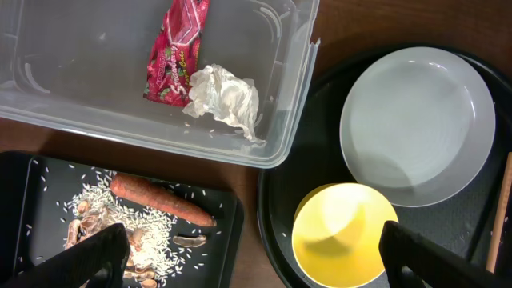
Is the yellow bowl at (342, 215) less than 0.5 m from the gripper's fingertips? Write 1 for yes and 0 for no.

1

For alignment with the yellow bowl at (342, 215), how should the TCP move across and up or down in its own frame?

0.107 m right, 0.150 m down

